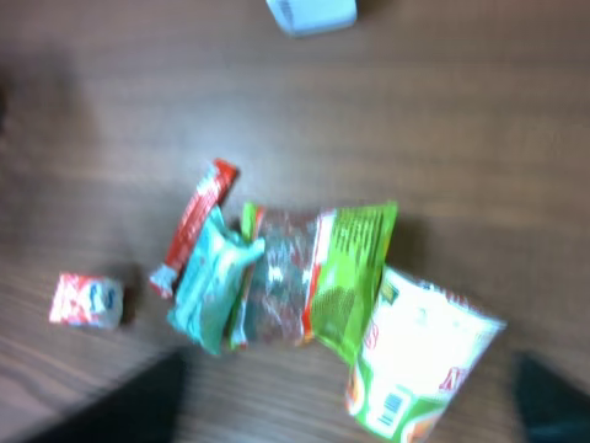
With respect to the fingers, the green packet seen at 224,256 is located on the left.
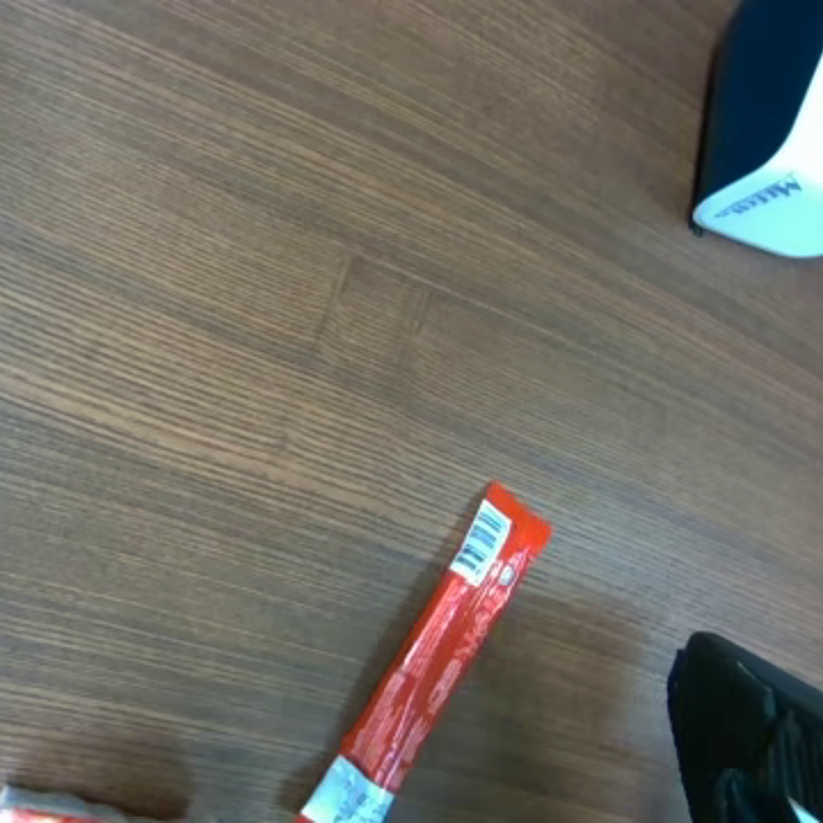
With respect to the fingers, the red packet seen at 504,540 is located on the right.
